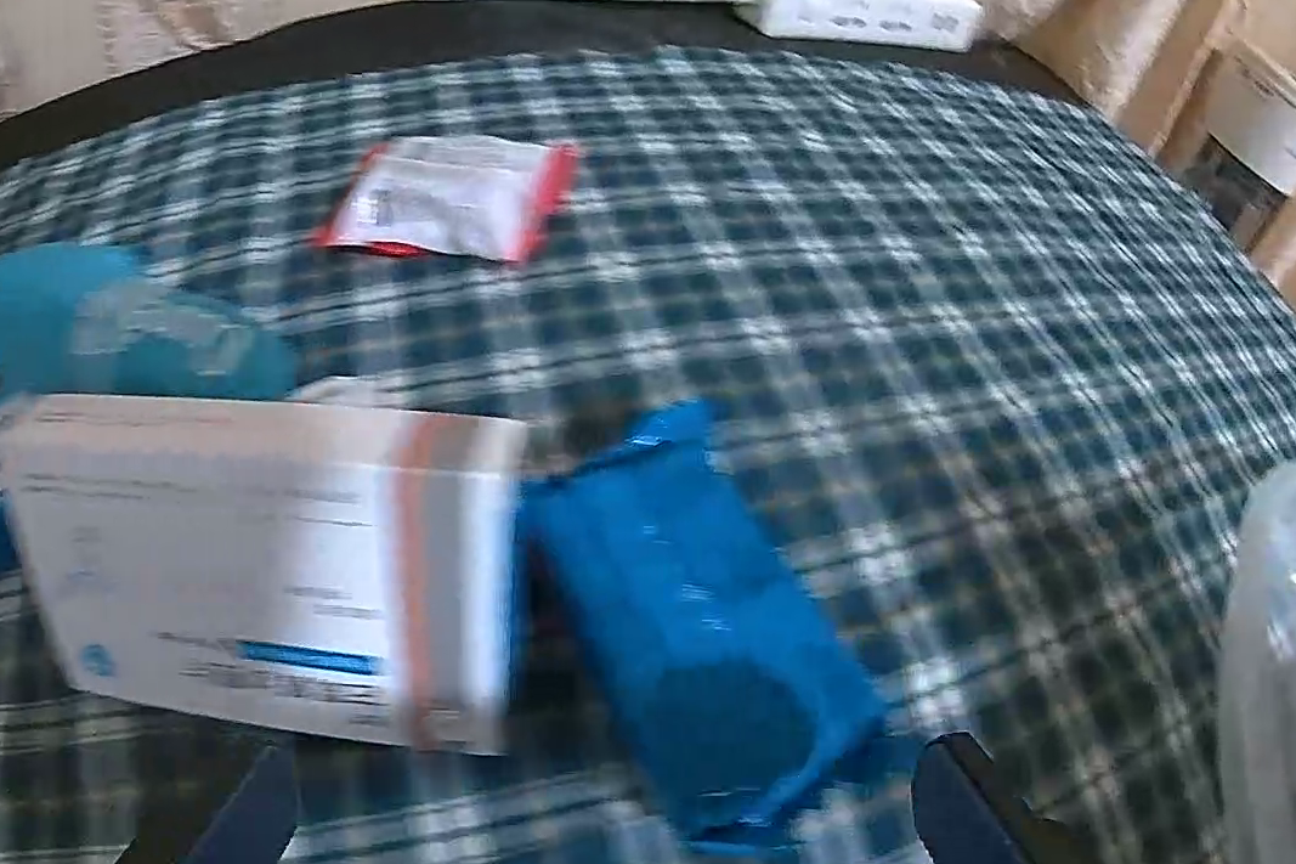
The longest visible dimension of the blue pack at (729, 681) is 86mm.
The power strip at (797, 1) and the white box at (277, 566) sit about 432mm from each other.
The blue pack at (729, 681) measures 46mm across.
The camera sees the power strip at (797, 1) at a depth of 357mm.
